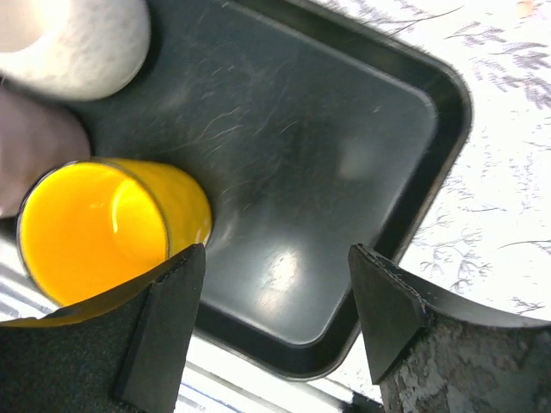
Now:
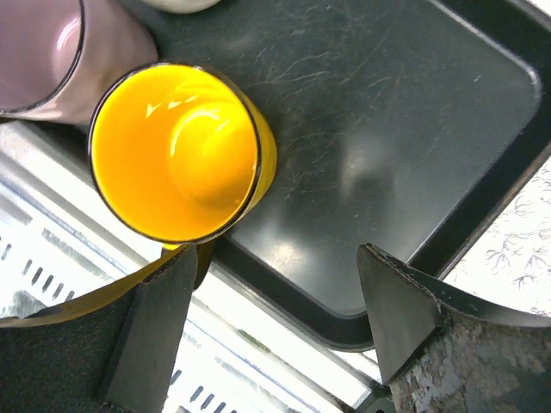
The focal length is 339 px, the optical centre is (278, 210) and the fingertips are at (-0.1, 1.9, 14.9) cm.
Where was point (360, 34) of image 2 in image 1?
[264, 87]
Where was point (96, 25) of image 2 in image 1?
[9, 137]
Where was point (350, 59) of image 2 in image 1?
[260, 111]
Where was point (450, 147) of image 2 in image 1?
[366, 174]
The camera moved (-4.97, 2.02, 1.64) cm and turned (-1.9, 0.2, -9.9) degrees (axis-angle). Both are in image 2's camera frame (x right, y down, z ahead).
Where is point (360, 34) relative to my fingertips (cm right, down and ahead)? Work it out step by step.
Same point in image 1: (264, 87)
Lens distortion: small
With the camera's turn undone = (264, 87) rotated by (1.9, -0.2, 9.9) degrees = (285, 73)
Shift in x = 285 - 360 = -75 px
Pixels from centre = 285 - 278 = 7 px
Depth = (focal length · move right - pixels from centre · move ahead) / shift = (339 · (-4.97) - 7 · 1.64) / (-75) = (-1684.83 - 11.48) / (-75) = -1696.31 / (-75) = 22.6 cm
Right of the camera = (x - centre x) · depth / focal length = (360 - 278) · 22.6 / 339 = 5.5 cm
Down from the camera = (y - centre y) · depth / focal length = (34 - 210) · 22.6 / 339 = -11.7 cm
Offset = (right, down, depth) - fingertips = (5.5, -11.7, 22.6) - (-0.1, 1.9, 14.9) = (5.6, -13.6, 7.7) cm
Between the fingers? no
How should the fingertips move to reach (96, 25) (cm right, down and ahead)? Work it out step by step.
Same point in image 1: (9, 137)
Lens distortion: small
With the camera's turn undone = (9, 137) rotated by (1.9, -0.2, 9.9) degrees = (22, 79)
Shift in x = 22 - 96 = -74 px
Pixels from centre = 22 - 278 = -256 px
Depth = (focal length · move right - pixels from centre · move ahead) / shift = (339 · (-4.97) - (-256) · 1.64) / (-74) = (-1684.83 - (-419.84)) / (-74) = -1264.99 / (-74) = 17.1 cm
Right of the camera ≈ -9.4 cm
Down from the camera ≈ -9.6 cm
Offset = (right, down, depth) - fingertips = (-9.4, -9.6, 17.1) - (-0.1, 1.9, 14.9) = (-9.3, -11.5, 2.2) cm
Between the fingers? no
